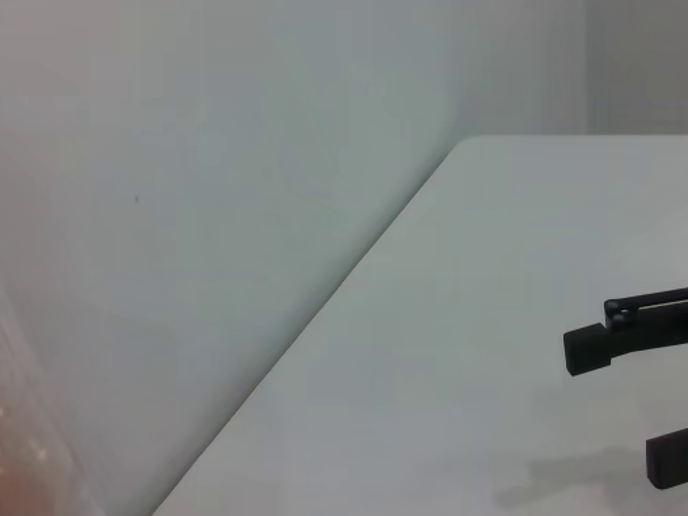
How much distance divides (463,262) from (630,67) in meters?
0.650

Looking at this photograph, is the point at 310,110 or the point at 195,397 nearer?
the point at 195,397

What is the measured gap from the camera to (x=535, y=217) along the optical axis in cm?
67.1

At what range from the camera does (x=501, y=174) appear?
75.0 cm

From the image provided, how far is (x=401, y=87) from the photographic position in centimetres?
70.5

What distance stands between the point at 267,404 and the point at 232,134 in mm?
171

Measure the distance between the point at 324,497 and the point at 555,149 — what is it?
454 millimetres

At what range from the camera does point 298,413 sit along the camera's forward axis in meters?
0.510

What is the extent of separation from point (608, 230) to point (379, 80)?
0.707 ft

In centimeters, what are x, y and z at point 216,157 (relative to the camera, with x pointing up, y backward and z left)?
(6.0, -49.5, 7.7)

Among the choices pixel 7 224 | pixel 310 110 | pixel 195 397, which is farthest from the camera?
pixel 310 110

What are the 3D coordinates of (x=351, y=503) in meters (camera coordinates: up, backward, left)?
(-0.131, -0.441, -0.004)

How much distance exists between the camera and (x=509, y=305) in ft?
1.878

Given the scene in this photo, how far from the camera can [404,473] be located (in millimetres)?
454

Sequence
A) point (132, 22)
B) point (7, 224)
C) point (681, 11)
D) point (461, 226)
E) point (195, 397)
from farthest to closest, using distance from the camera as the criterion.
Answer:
1. point (681, 11)
2. point (461, 226)
3. point (195, 397)
4. point (132, 22)
5. point (7, 224)

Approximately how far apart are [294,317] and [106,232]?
0.199m

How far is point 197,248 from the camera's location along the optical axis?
0.488 m

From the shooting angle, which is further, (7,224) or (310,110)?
(310,110)

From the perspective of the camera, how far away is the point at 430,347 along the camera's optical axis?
546 mm

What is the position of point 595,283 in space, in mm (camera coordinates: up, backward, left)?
(-18, -578, -175)

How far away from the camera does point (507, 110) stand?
936mm

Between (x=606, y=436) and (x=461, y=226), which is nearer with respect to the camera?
(x=606, y=436)

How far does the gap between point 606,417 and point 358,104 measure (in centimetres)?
30.5
